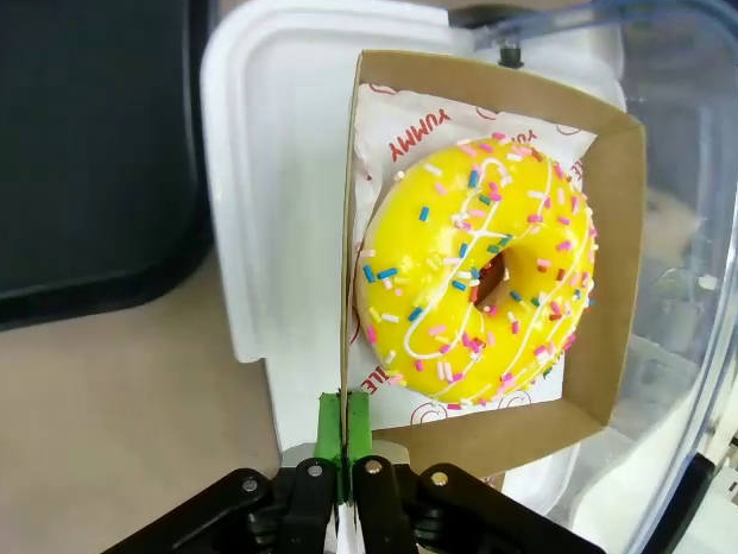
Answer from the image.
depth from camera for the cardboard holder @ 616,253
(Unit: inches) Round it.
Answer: Relative to the camera, the cardboard holder @ 616,253 sits at a depth of 6 inches.
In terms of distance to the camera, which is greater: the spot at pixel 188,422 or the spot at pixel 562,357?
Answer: Of the spot at pixel 188,422 and the spot at pixel 562,357, the camera is farther from the spot at pixel 188,422.
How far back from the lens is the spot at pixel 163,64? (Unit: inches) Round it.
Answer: In this image, the depth of the spot at pixel 163,64 is roughly 7 inches.
